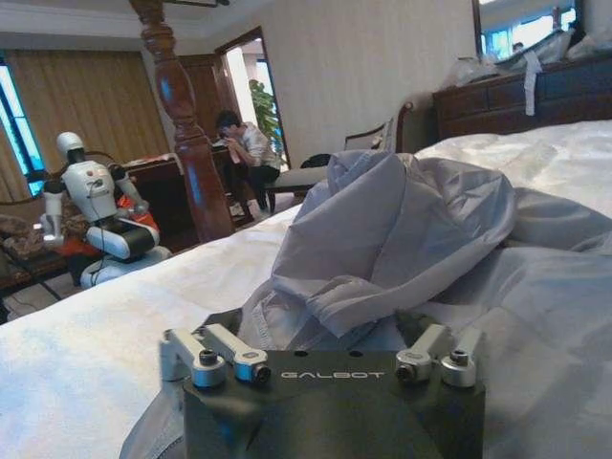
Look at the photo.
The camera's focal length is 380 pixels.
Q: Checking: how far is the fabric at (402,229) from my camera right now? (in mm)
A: Estimated at 323 millimetres.
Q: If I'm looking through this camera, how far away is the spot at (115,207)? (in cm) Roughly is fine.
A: Looks like 258 centimetres.
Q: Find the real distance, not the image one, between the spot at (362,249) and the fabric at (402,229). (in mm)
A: Roughly 39 millimetres.
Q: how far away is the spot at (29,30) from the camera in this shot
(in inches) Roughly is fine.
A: About 142 inches.
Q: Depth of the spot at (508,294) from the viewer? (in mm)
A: 203 millimetres or so.
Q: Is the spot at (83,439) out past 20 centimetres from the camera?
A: yes
